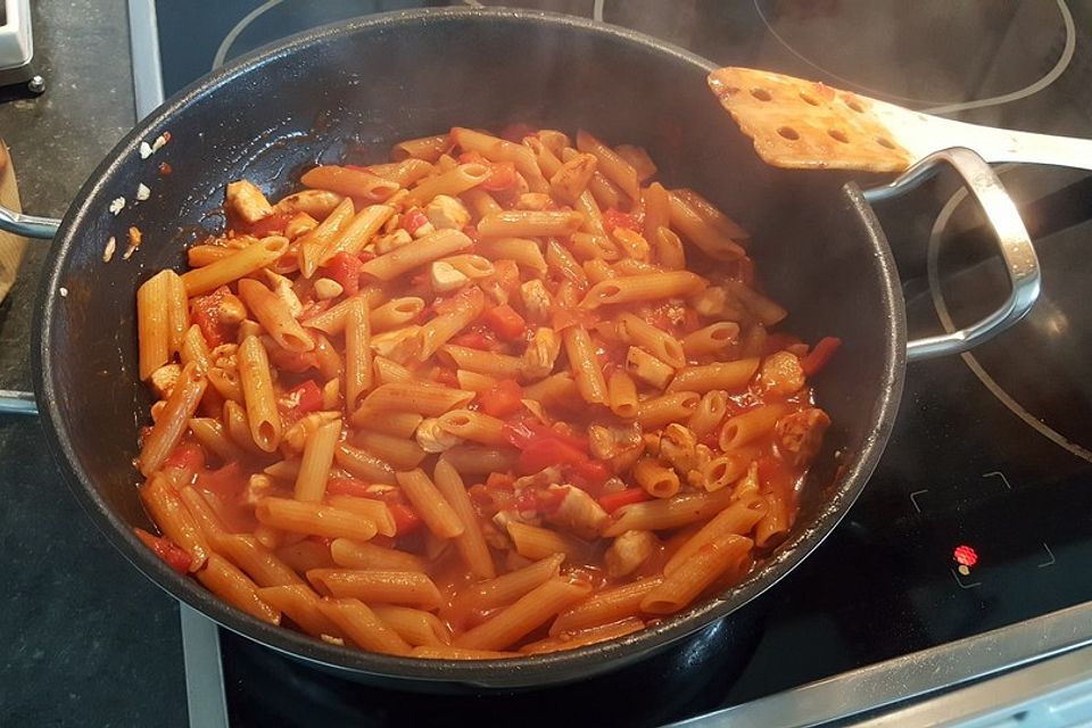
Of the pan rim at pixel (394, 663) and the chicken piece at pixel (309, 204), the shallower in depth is the pan rim.
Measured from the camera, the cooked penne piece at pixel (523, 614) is 0.502 m away.
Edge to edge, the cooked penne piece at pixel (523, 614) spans 0.011 m.
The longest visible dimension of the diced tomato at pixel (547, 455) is 0.025 m.
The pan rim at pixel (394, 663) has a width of 0.264 m.
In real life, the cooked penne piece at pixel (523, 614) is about 0.049 m long.
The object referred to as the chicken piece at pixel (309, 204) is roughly 0.030 m long.
